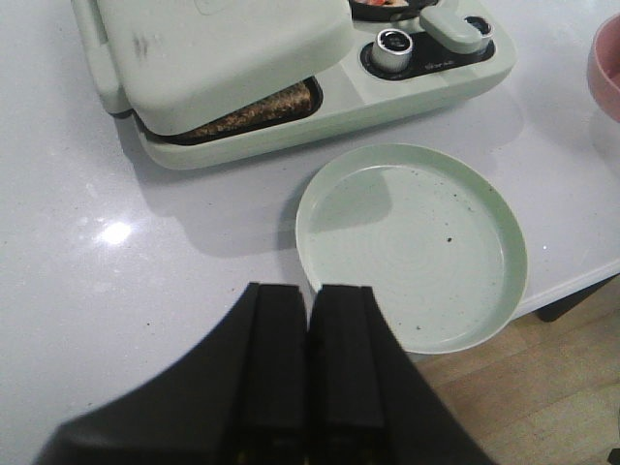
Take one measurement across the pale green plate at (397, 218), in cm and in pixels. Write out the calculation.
Physical span: about 18.1 cm
Edge pixels: (314, 177), (513, 308)
Apparent span = sqrt((513 - 314)^2 + (308 - 177)^2) = 238 px
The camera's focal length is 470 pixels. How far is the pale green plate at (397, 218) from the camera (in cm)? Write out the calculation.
Distance = focal length * physical span / apparent span = 470 * 18.1 / 238 = 35.7 cm
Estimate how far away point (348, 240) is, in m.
0.379
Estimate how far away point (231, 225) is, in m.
0.382
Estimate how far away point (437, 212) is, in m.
0.403
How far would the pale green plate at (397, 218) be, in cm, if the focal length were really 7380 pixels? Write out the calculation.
Distance = focal length * physical span / apparent span = 7380 * 18.1 / 238 = 561.3 cm
